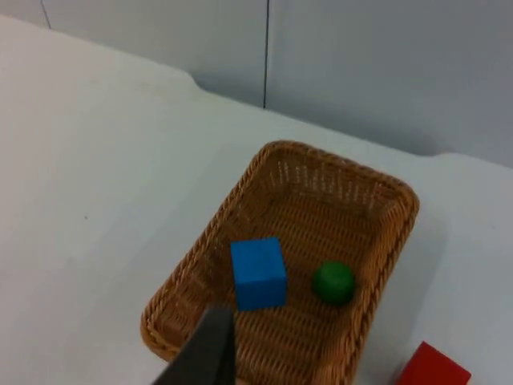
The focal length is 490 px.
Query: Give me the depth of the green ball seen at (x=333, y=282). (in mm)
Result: ~487 mm
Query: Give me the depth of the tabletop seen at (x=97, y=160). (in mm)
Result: ~651 mm
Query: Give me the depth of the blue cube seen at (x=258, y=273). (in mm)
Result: ~466 mm
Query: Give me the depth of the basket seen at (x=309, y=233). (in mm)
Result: ~569 mm
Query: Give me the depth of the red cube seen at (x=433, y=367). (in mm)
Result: ~434 mm
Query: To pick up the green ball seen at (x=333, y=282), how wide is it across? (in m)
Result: ~0.043 m
